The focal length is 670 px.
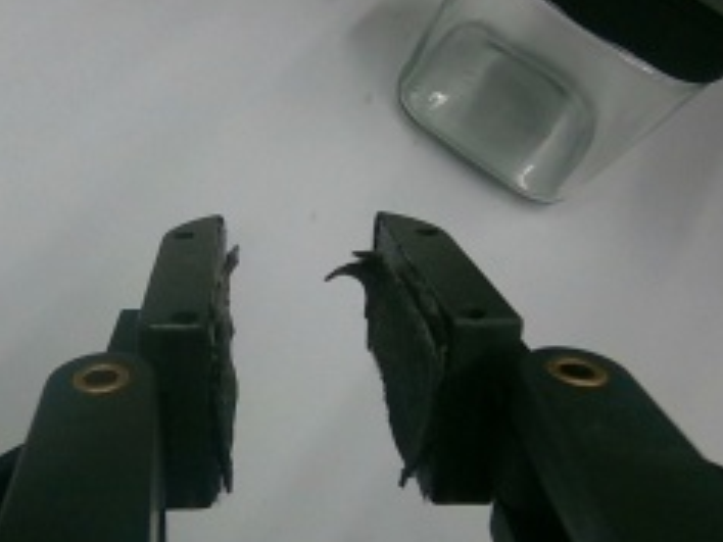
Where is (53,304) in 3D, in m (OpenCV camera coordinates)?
(-0.082, 0.009, 0.167)

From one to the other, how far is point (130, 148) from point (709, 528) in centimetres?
17.8

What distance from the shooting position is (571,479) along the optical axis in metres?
0.065

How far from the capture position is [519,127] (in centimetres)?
22.0

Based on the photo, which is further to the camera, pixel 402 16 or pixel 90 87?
pixel 402 16

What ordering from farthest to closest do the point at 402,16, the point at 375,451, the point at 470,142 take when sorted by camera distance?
1. the point at 402,16
2. the point at 470,142
3. the point at 375,451

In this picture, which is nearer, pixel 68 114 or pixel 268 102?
pixel 68 114

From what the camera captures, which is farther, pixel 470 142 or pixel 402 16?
pixel 402 16

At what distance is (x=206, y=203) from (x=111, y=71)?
0.182 feet

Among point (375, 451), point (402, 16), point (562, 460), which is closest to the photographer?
point (562, 460)

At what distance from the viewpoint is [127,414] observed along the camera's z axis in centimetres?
6.6

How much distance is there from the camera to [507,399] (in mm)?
83

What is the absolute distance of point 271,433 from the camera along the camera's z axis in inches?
6.87

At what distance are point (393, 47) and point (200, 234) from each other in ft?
0.557

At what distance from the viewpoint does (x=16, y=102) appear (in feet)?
0.617

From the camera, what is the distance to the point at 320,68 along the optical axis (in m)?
0.235

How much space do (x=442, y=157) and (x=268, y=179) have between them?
6.4 cm

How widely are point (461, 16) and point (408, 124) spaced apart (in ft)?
0.145

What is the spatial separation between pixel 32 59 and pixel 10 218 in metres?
0.057

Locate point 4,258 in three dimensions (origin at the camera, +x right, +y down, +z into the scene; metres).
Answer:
(-0.097, -0.003, 0.168)

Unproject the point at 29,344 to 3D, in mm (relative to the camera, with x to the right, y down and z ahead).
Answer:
(-86, 19, 161)

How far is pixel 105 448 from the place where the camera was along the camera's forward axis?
0.061m

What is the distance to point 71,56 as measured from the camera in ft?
0.662
